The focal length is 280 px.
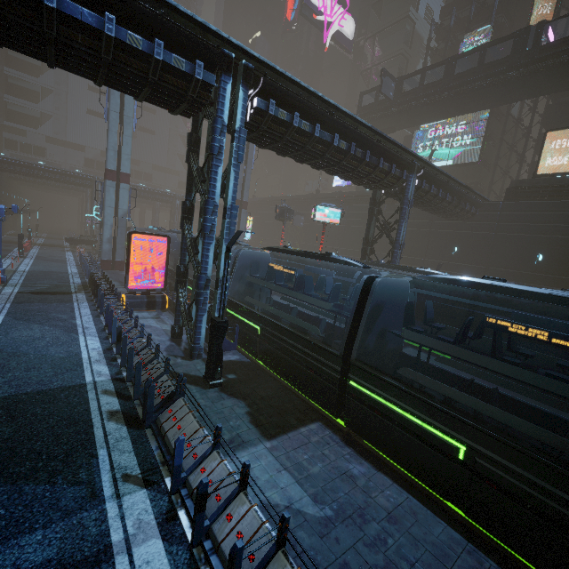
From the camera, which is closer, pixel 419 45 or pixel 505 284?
pixel 505 284

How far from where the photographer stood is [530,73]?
25.4 metres

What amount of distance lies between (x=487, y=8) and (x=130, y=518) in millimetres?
56117

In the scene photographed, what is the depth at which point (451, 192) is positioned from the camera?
23047 millimetres

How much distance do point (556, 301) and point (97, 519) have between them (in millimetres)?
9937

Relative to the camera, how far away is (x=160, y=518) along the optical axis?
538 cm

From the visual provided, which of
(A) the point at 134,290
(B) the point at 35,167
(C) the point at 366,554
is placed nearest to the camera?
(C) the point at 366,554

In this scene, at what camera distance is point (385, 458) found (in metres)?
9.14

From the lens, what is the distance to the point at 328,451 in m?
7.82

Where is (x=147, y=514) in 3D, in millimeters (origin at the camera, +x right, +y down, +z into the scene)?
(-2620, 4383, 5426)

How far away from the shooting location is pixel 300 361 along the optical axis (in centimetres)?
1049

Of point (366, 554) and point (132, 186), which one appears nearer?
point (366, 554)

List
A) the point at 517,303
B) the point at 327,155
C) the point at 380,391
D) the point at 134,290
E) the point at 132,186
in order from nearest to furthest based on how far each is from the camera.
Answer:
1. the point at 380,391
2. the point at 327,155
3. the point at 134,290
4. the point at 517,303
5. the point at 132,186

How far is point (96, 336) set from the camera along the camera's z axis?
1314 cm

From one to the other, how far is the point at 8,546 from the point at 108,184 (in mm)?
30485

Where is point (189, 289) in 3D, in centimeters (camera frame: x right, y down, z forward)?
(-644, 33, 1936)

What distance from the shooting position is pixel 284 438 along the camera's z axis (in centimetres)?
806

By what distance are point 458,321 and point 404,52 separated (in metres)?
50.2

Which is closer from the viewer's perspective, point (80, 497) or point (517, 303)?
point (80, 497)

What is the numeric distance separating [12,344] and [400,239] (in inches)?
846

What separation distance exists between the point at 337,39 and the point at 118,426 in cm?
7257

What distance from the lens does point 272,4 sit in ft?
254

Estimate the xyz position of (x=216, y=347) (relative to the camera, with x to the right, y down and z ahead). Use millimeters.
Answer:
(-2364, 2179, 9891)
